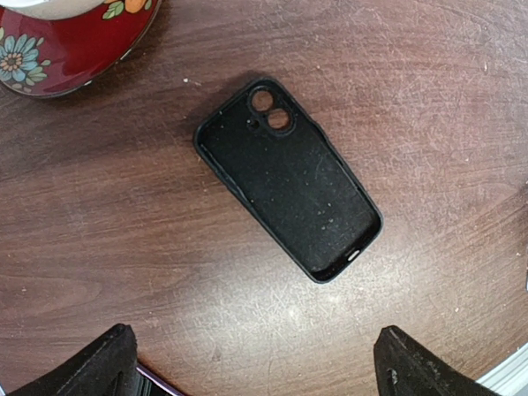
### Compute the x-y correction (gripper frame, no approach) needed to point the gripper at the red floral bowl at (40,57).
Move 6.5 inches left and 4.3 inches up.

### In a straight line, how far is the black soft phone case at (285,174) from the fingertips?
I'd put it at 5.5 inches.

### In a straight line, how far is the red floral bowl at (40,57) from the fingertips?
I'd put it at 9.5 inches.

